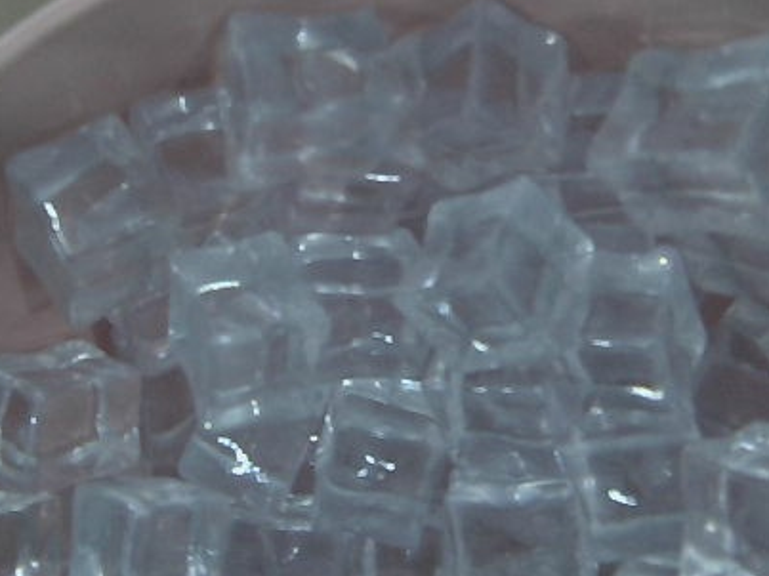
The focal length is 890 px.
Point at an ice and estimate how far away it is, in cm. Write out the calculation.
Pixel: (52, 422)
Opposite edges: (53, 348), (53, 489)
Apparent size = 489 - 348 = 141 px
Real size: about 2.4 cm
Depth = focal length * real size / apparent size = 890 * 2.4 / 141 = 15.1 cm
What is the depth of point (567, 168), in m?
0.14
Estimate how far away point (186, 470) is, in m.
0.15
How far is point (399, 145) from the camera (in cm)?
14.2
